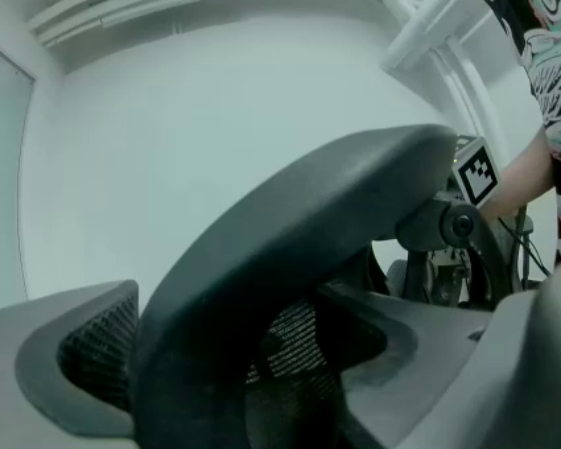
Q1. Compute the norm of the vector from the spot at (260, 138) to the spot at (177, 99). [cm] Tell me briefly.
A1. About 62.4cm apart.

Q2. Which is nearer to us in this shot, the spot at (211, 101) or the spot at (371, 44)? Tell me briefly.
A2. The spot at (211, 101) is closest.

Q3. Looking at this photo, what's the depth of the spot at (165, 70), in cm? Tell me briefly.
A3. About 99.0cm from the camera.

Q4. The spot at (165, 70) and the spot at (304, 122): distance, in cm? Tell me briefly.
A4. 106.2cm

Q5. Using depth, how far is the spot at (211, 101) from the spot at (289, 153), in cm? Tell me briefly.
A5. Somewhere around 61.3cm.

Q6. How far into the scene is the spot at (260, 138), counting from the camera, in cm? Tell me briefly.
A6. It's roughly 113.3cm from the lens.

